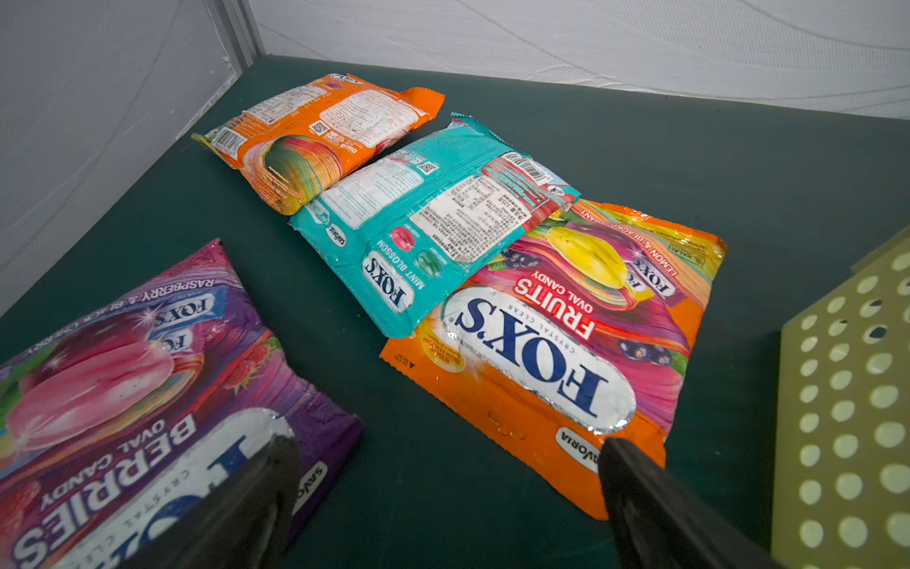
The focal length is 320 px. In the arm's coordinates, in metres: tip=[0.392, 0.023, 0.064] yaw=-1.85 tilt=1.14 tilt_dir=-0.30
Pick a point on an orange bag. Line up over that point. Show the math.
Orange bag: pixel (298, 141)
Going straight down, the gripper lands at: (444, 484)
Gap right in the image ~ -0.114 m
Gap up in the image ~ 0.205 m
Image right, in the arm's axes = (cos(yaw), sin(yaw)) = (cos(-1.85), sin(-1.85)) = (-0.276, -0.961)
Image up, in the arm's axes = (-sin(yaw), cos(yaw)) = (0.961, -0.276)
Move = gap right * image right + gap up * image up = -0.114 * (-0.276, -0.961) + 0.205 * (0.961, -0.276) = (0.228, 0.053) m
Target = tip + move = (0.392, 0.023) + (0.228, 0.053) = (0.620, 0.076) m
Distance to move = sqrt(0.228**2 + 0.053**2) = 0.234 m
Lined up already (within 0.02 m)? 0.234 >= 0.02, so no
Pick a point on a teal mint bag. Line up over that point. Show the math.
Teal mint bag: pixel (405, 228)
Going straight down, the gripper lands at: (444, 484)
Gap right in the image ~ -0.025 m
Gap up in the image ~ 0.117 m
Image right, in the arm's axes = (cos(yaw), sin(yaw)) = (cos(-1.85), sin(-1.85)) = (-0.276, -0.961)
Image up, in the arm's axes = (-sin(yaw), cos(yaw)) = (0.961, -0.276)
Move = gap right * image right + gap up * image up = -0.025 * (-0.276, -0.961) + 0.117 * (0.961, -0.276) = (0.119, -0.008) m
Target = tip + move = (0.392, 0.023) + (0.119, -0.008) = (0.511, 0.015) m
Distance to move = sqrt(0.119**2 + (-0.008)**2) = 0.119 m
Lined up already (within 0.02 m)? 0.119 >= 0.02, so no
